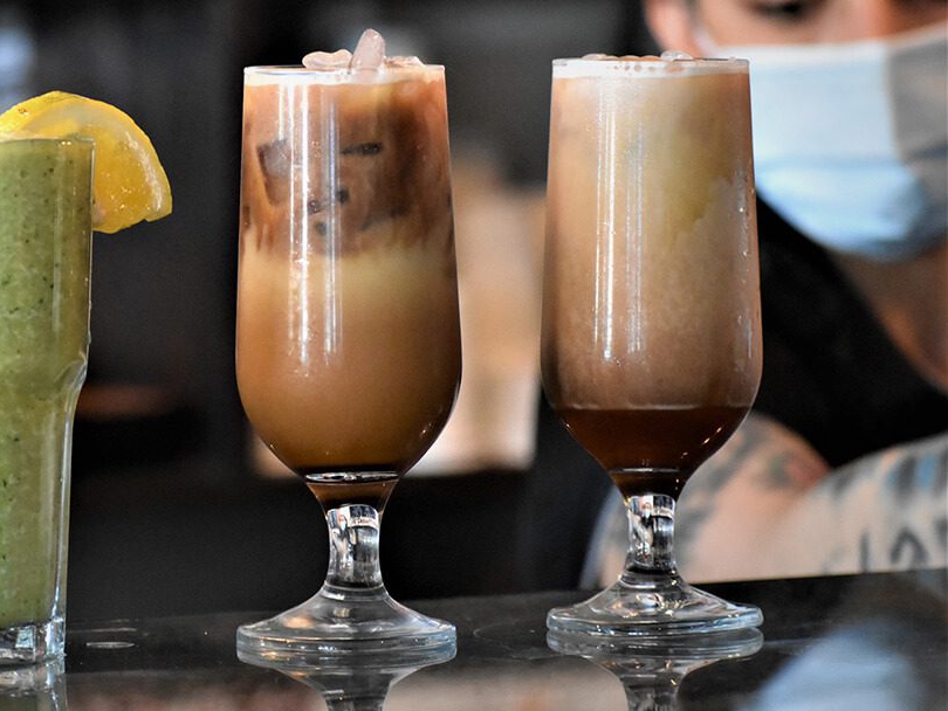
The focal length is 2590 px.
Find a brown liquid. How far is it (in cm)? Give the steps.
Location: (650, 266)
Opposite edges: (650, 64), (653, 492)
Size in the image = sqrt((653 - 650)^2 + (492 - 64)^2) = 428 px
Physical size ≈ 13.6 cm
Distance from the camera = focal length * physical size / size in the image = 2590 * 13.6 / 428 = 82.3 cm
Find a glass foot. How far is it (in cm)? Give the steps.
Location: (652, 611)
Opposite edges: (547, 616), (757, 608)
Size in the image = sqrt((757 - 547)^2 + (616 - 608)^2) = 210 px
Physical size ≈ 6.6 cm
Distance from the camera = focal length * physical size / size in the image = 2590 * 6.6 / 210 = 81.4 cm
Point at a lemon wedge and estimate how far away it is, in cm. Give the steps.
Location: (112, 153)
Opposite edges: (22, 102), (170, 207)
Size in the image = sqrt((170 - 22)^2 + (207 - 102)^2) = 181 px
Physical size ≈ 5.5 cm
Distance from the camera = focal length * physical size / size in the image = 2590 * 5.5 / 181 = 78.7 cm
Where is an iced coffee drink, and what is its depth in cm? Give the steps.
Location: (345, 319)
Opposite edges: (345, 52), (345, 654)
Size in the image = 654 - 52 = 602 px
Physical size ≈ 18.6 cm
Distance from the camera = focal length * physical size / size in the image = 2590 * 18.6 / 602 = 80.0 cm
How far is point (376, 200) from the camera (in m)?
0.797
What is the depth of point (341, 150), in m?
0.794
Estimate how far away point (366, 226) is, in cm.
79.8
